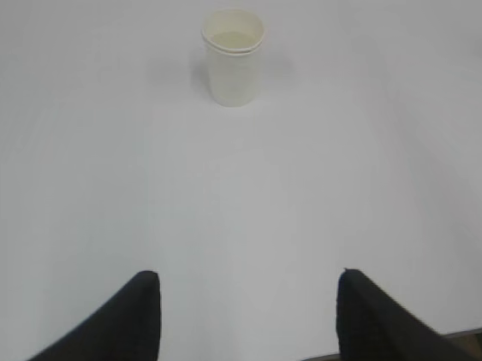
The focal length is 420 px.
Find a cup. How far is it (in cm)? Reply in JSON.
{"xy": [233, 33], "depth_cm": 48.7}
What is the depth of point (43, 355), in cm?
7.8
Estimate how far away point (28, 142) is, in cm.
46.0
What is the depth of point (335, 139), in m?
0.478
